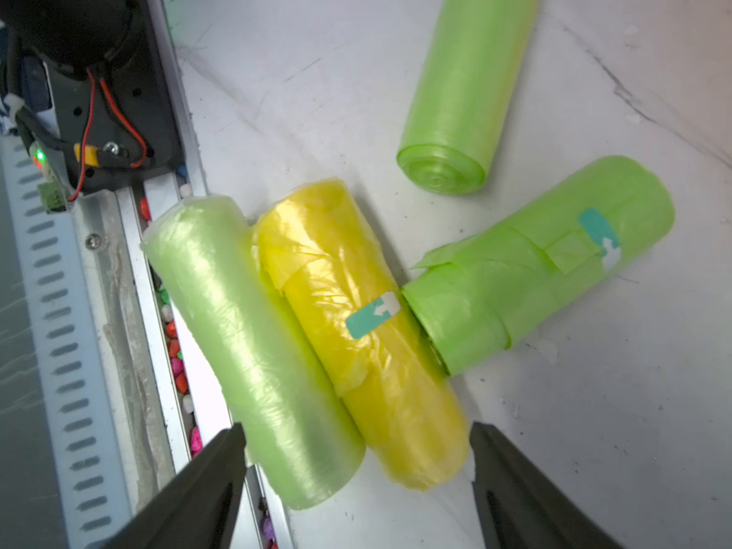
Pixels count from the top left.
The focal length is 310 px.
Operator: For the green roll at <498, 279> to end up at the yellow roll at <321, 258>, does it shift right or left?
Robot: Left.
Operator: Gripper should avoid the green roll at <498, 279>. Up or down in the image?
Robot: Down.
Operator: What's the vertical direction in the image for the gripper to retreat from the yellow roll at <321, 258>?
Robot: Down.
